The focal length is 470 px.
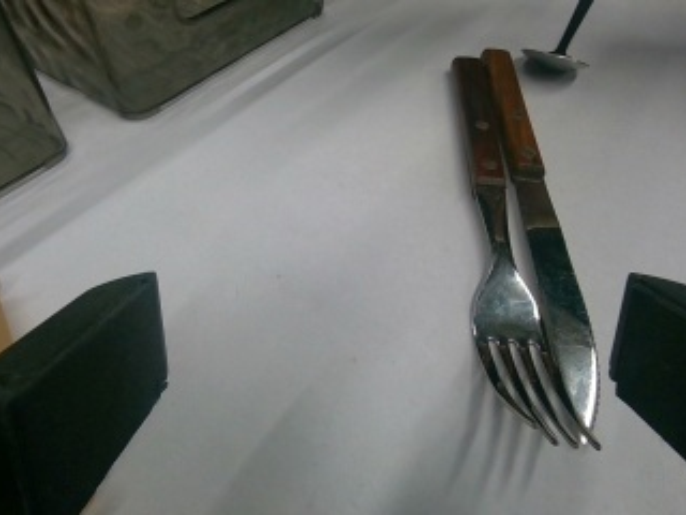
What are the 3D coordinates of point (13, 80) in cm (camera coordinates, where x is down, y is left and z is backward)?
(-6.2, 11.5, -16.2)

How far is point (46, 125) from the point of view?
0.590ft

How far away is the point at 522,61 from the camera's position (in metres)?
0.26

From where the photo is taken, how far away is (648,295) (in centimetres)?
7.7

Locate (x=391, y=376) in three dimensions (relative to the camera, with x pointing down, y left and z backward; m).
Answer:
(0.036, -0.015, -0.141)

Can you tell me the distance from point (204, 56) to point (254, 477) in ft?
0.62

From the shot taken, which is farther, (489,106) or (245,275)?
(489,106)

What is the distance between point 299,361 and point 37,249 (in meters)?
0.10

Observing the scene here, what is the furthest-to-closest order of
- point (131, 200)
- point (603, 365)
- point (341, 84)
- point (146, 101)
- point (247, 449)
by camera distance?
point (341, 84) > point (146, 101) > point (131, 200) > point (603, 365) > point (247, 449)

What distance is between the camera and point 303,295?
0.16 meters

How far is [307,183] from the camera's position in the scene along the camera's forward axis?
0.629 ft

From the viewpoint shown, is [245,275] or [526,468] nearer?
[526,468]

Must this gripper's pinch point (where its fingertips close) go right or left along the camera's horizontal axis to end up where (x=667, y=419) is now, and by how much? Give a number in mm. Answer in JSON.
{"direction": "right", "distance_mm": 43}

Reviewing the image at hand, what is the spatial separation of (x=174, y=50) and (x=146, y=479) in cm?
17.4

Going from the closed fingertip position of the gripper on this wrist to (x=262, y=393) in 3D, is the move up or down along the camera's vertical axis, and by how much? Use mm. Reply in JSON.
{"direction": "down", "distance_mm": 32}

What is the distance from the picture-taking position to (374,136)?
21.4 centimetres

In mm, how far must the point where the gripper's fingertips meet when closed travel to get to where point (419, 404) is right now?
44

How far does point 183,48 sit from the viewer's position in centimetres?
20.9

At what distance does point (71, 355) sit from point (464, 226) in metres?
0.15

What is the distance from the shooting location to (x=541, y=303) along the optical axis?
15.5 cm

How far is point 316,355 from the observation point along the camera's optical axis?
0.14 meters

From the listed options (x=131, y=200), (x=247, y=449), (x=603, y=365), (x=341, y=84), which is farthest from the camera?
(x=341, y=84)

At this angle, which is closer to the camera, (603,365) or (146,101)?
(603,365)

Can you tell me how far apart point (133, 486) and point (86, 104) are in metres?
0.17

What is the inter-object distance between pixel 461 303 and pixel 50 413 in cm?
12.8

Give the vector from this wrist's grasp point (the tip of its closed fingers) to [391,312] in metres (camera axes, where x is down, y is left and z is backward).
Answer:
(0.011, -0.006, -0.042)

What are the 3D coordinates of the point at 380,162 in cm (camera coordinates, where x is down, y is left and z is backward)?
(-4.1, -1.6, -20.3)
